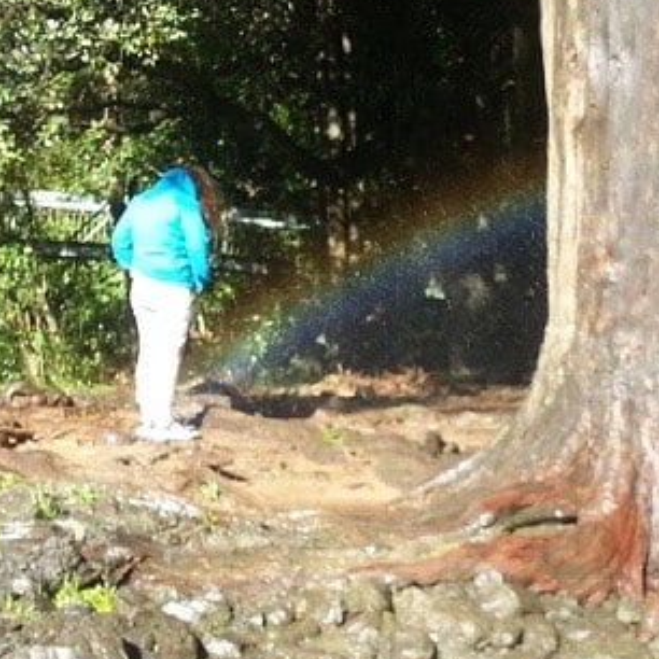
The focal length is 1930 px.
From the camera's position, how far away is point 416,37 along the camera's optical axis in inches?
674

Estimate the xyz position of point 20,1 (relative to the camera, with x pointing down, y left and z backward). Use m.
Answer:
(-2.38, 2.23, -14.03)

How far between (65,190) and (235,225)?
156 centimetres

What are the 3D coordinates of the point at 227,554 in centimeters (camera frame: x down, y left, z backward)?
(91, 41, -784)

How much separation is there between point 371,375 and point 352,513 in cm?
748

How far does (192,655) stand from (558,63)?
314 centimetres

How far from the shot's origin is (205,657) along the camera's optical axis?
7101 mm

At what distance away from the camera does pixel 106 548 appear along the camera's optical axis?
24.8 feet

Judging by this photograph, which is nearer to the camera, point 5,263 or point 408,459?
point 408,459

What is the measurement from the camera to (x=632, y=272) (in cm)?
832

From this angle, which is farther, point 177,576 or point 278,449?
point 278,449

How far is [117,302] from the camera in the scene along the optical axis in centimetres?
1778

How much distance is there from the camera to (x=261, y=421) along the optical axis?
1026cm

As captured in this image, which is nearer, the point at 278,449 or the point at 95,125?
the point at 278,449

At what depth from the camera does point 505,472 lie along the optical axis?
845cm

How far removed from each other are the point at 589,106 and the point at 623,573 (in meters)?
2.03

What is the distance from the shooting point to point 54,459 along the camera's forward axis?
8.90 metres

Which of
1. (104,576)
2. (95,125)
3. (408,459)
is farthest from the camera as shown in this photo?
(95,125)

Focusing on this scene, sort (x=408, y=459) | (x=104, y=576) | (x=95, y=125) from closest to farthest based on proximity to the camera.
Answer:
(x=104, y=576) → (x=408, y=459) → (x=95, y=125)

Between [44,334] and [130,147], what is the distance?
2359mm

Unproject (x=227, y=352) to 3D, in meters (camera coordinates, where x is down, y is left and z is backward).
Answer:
(0.20, 0.93, -17.66)

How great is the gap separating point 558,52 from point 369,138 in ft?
29.1

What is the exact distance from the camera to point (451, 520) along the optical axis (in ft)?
26.9
